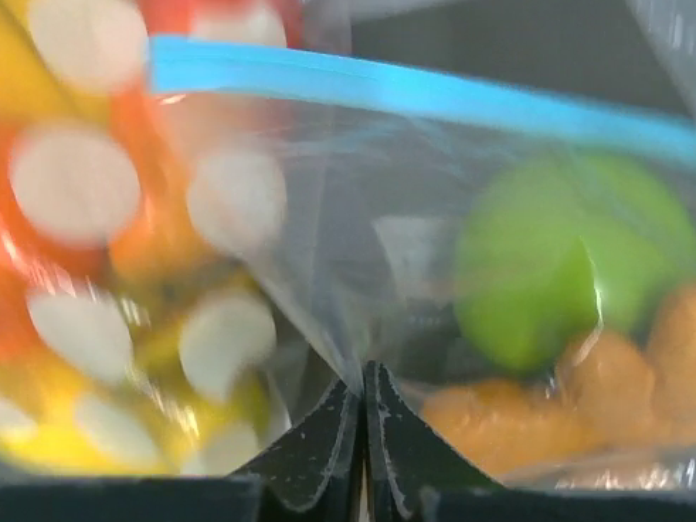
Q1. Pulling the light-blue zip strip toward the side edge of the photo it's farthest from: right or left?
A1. right

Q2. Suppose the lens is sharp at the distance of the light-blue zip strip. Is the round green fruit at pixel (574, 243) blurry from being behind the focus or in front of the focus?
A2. behind the focus

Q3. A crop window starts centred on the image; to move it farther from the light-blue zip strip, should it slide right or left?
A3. right

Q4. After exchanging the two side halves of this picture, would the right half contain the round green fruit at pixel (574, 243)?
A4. no

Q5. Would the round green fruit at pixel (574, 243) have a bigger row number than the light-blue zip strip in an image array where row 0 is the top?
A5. yes

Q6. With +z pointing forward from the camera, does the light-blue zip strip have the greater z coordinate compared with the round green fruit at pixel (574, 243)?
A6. no

